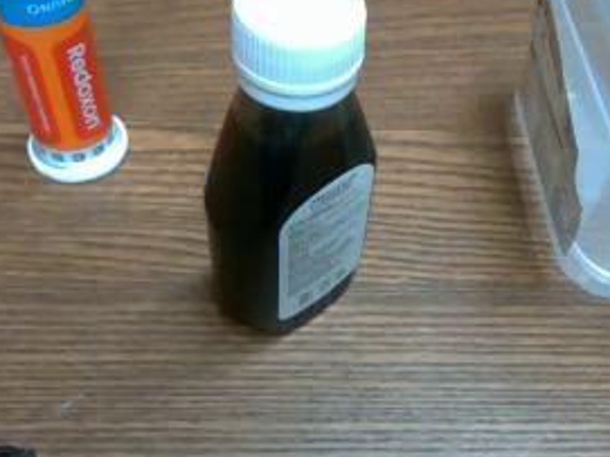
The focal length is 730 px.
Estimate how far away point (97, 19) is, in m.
0.315
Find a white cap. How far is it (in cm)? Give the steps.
Position in the image: (298, 7)
Edges: (232, 36), (363, 36)
Span in pixels = 363 - 232 = 131 px
True span ≈ 2.8 cm
Distance from the camera = focal length * true span / span in pixels = 730 * 2.8 / 131 = 15.6 cm
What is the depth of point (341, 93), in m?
0.165
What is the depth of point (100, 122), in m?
0.250
